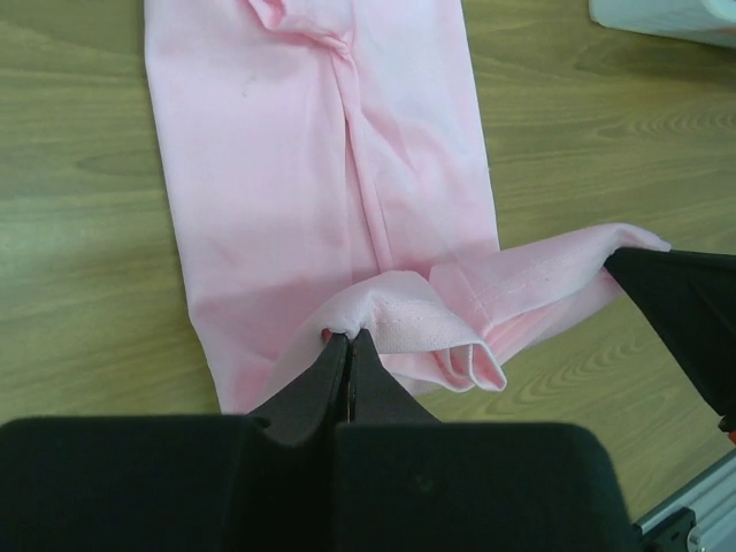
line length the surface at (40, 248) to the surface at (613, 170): 45 cm.
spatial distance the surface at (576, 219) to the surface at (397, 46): 22 cm.
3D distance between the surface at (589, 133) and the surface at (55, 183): 40 cm.
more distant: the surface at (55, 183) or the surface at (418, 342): The surface at (55, 183).
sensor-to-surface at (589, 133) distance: 40 cm.
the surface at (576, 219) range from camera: 40 cm.
